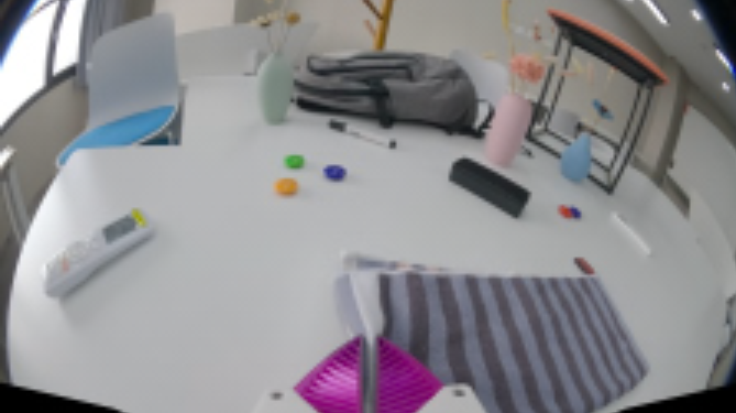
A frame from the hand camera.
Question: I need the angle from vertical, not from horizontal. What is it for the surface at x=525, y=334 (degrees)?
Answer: 89 degrees

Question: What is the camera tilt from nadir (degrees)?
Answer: 56 degrees

